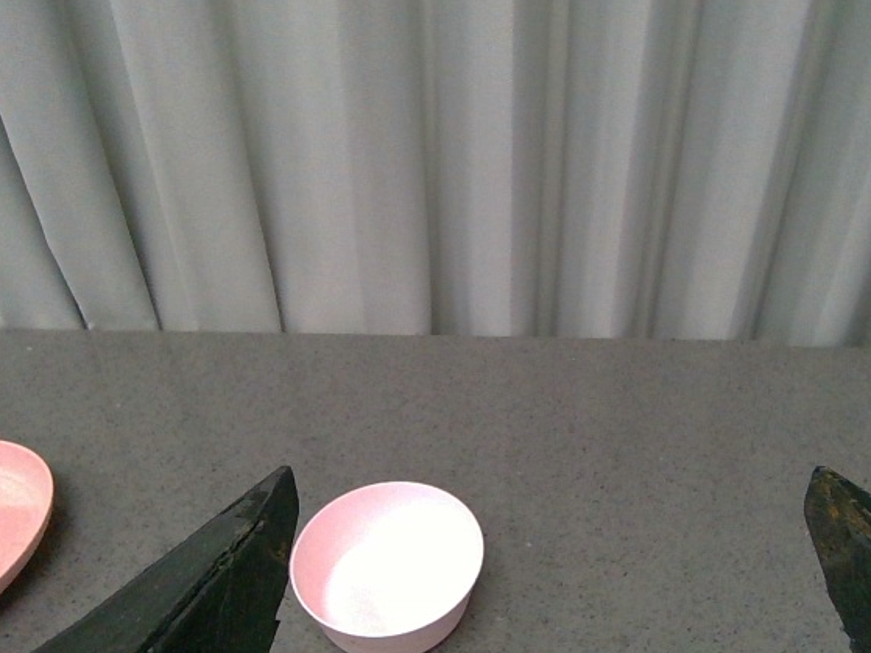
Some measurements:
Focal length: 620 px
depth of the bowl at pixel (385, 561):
44.0 cm
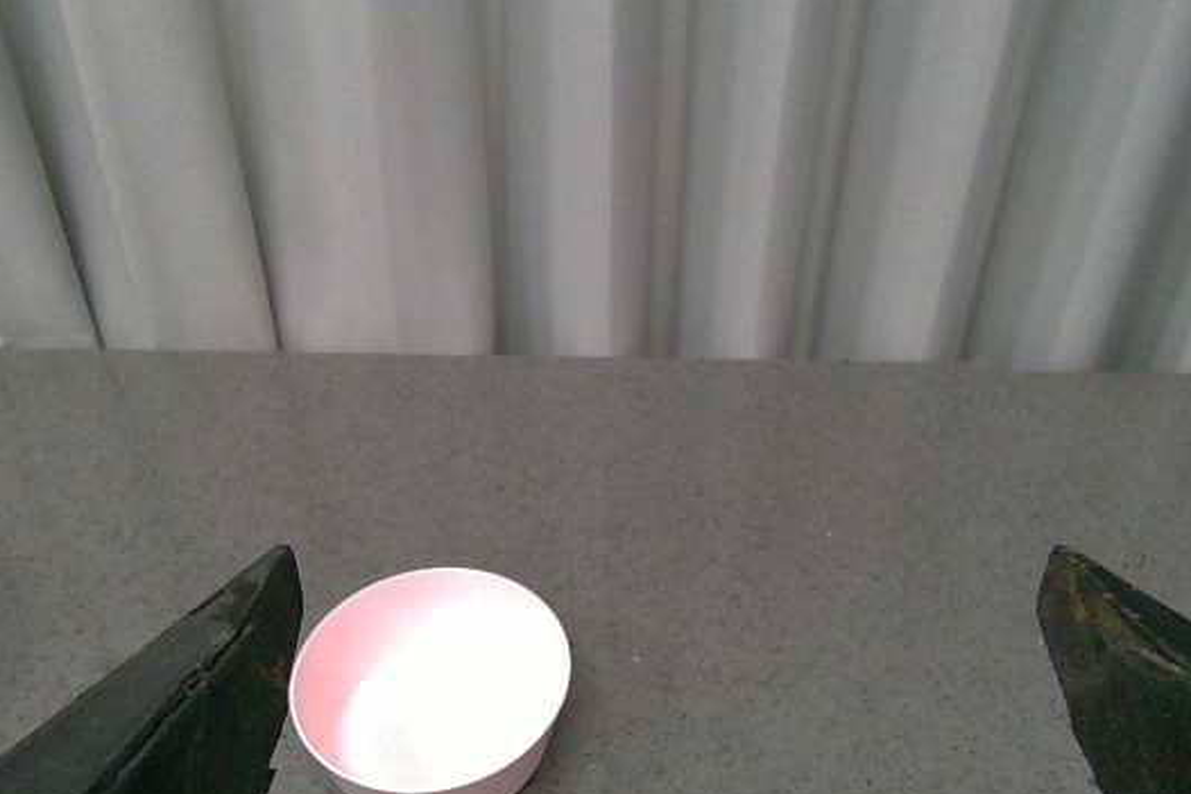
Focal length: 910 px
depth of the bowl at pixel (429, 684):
44.1 cm
